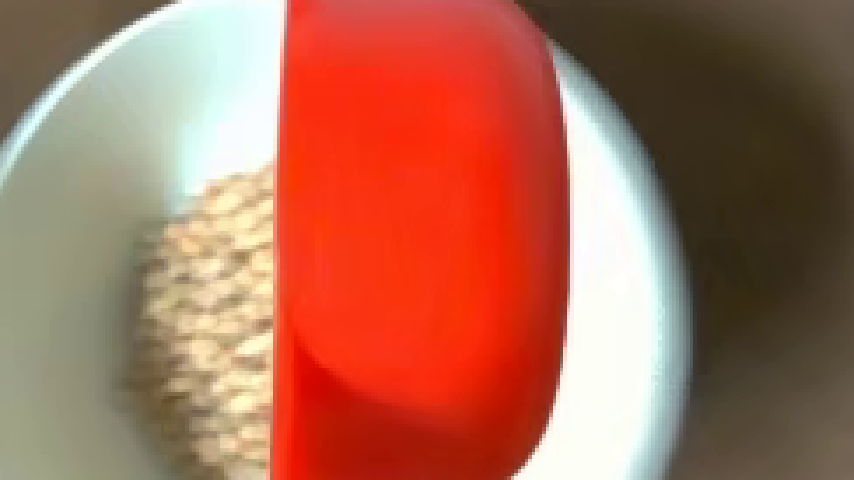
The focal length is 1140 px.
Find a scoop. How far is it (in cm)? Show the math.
Pixel: (425, 145)
Edge pixels: (277, 274), (568, 281)
Size in the image = sqrt((568 - 277)**2 + (281 - 274)**2) = 291 px
Physical size ~ 2.6 cm
Distance = focal length * physical size / size in the image = 1140 * 2.6 / 291 = 10.2 cm
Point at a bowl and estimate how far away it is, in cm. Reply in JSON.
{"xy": [152, 120], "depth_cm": 30.6}
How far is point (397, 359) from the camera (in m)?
0.095
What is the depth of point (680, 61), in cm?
34.1
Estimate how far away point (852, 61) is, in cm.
32.8
